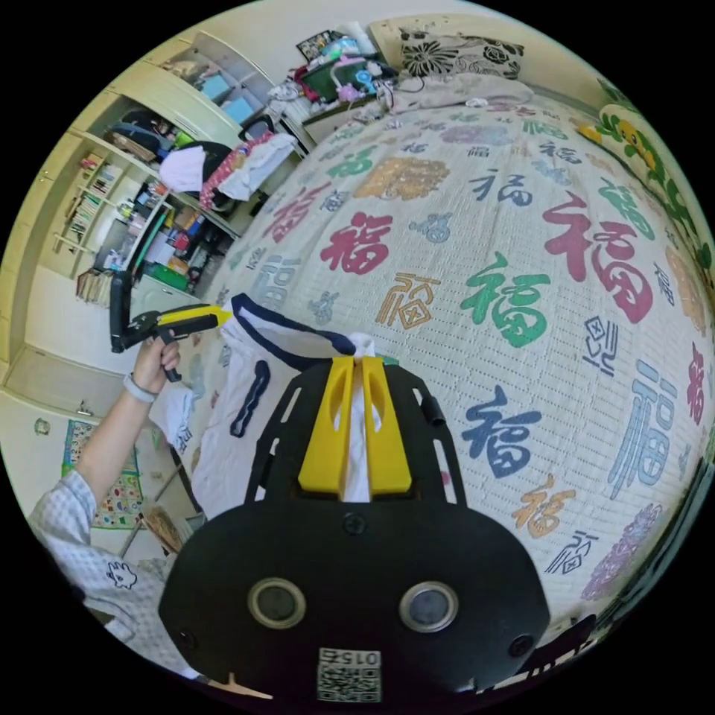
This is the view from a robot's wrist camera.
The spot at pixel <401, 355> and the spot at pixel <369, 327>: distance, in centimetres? about 6.5 cm
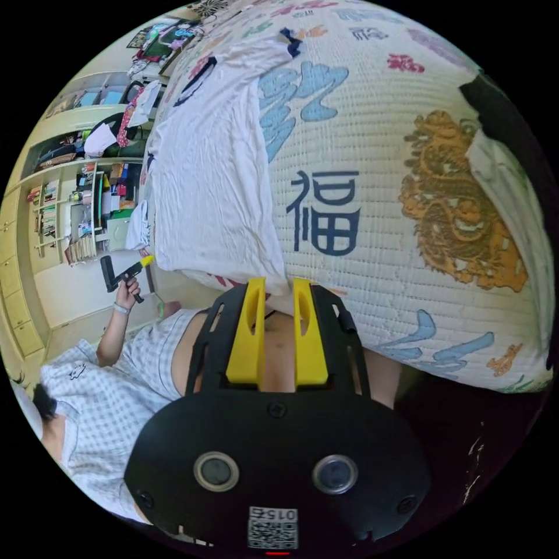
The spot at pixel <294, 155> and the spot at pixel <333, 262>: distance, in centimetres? about 13.4 cm
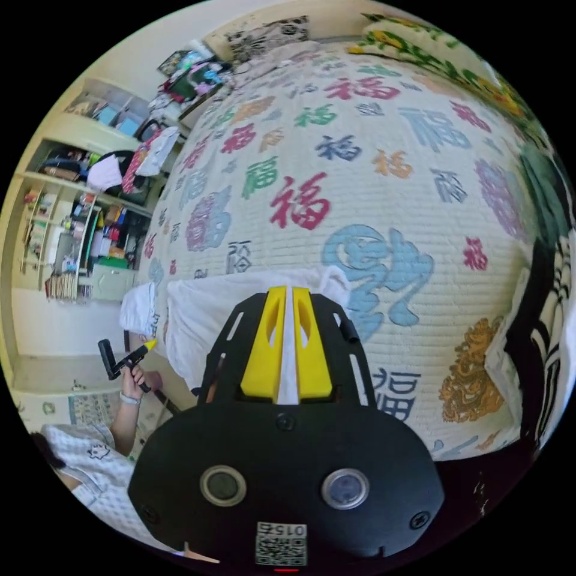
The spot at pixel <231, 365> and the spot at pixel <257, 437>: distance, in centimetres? about 3.3 cm
